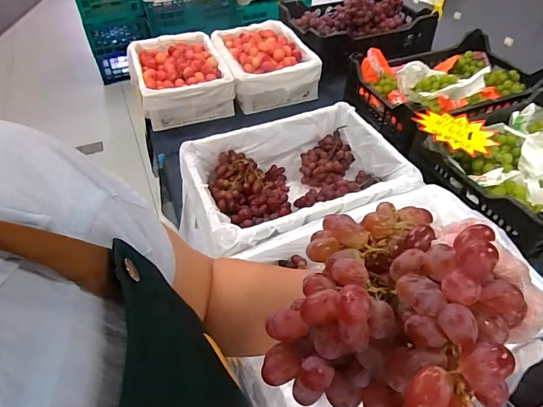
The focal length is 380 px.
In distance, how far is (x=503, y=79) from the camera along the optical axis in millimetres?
1078

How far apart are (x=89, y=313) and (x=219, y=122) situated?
1.071 metres

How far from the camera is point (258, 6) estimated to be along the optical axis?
2.388 metres

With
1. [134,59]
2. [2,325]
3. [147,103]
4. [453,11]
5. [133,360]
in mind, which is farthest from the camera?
[453,11]

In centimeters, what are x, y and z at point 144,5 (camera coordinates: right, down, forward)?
(-78.3, -121.9, 235.8)

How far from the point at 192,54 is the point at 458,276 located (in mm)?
1231

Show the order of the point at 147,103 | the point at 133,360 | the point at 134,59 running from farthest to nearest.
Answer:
the point at 134,59
the point at 147,103
the point at 133,360

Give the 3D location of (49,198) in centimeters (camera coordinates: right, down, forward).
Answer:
(-11.7, -0.3, 20.1)

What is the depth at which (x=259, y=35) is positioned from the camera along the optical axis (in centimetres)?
132.1

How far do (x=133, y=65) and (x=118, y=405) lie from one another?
1.188 meters

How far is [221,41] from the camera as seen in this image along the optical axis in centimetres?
130.3

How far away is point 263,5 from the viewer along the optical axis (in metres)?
2.407

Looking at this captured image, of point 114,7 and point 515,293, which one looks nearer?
point 515,293

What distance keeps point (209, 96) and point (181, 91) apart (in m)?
0.081

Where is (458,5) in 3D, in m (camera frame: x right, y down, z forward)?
(1.068, -1.132, 2.191)

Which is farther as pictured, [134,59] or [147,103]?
[134,59]

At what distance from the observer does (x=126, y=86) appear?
2644 millimetres

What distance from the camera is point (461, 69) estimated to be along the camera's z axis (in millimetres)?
1175

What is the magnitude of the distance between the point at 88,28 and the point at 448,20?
224.1 centimetres

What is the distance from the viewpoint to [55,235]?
0.190m

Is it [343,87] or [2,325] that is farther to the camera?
[343,87]

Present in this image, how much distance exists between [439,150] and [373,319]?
0.688 metres

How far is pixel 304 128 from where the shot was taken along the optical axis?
3.035 ft
